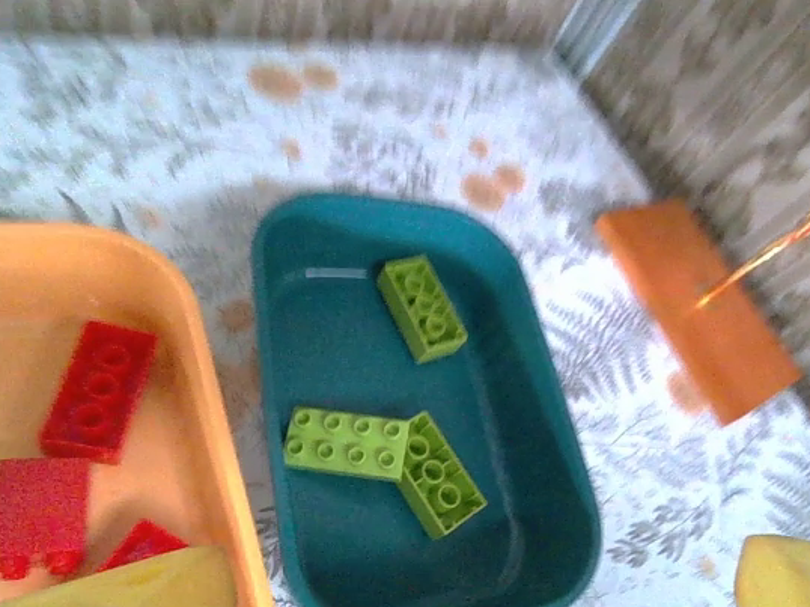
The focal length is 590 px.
The leaf-printed table cover at <169, 143>, when compared with the lime-green lego at <423, 311> in the photo, sits on the left.
The side of the image the lime-green brick at <440, 490> must move toward to reach the orange tub at <54, 276> is the left.
In this shot, the vertical image direction of the leaf-printed table cover at <169, 143> with respect to the lime-green brick at <440, 490> is up.
